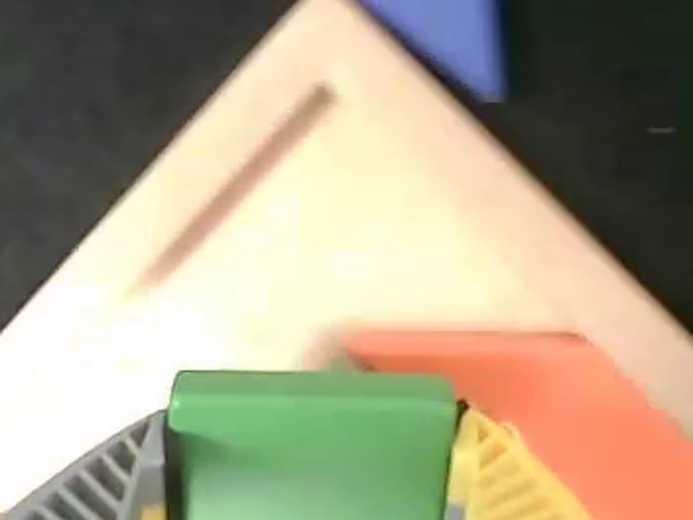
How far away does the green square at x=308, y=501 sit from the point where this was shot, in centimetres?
Roughly 11.6 centimetres from the viewpoint.
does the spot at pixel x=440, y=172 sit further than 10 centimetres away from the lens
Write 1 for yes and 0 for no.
1
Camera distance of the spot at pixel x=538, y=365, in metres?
0.133 metres from the camera.
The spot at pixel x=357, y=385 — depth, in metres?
It's roughly 0.115 metres from the lens.
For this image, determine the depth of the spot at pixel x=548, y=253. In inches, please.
About 5.2 inches from the camera.
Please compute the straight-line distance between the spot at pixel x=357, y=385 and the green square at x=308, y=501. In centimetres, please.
I'd say 1.7 centimetres.
